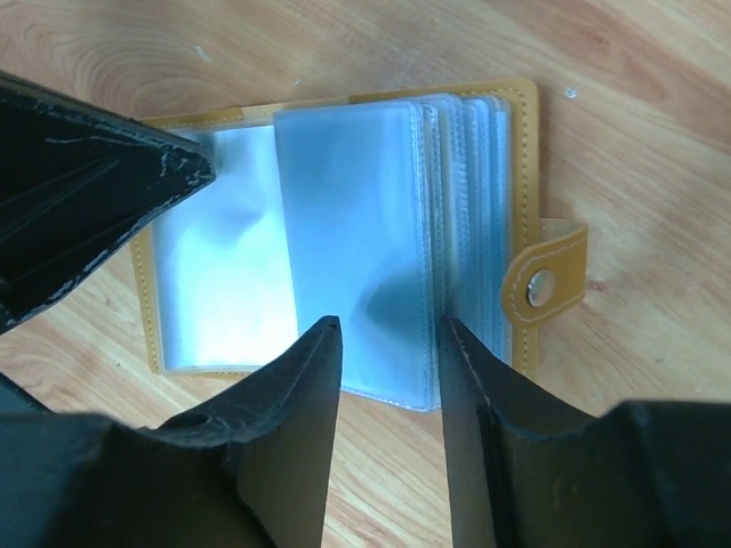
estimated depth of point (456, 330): 126 millimetres
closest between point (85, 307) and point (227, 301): point (227, 301)
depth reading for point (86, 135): 138 millimetres
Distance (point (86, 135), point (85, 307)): 118 millimetres
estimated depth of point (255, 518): 63 millimetres
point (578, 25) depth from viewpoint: 137 millimetres
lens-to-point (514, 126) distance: 146 millimetres
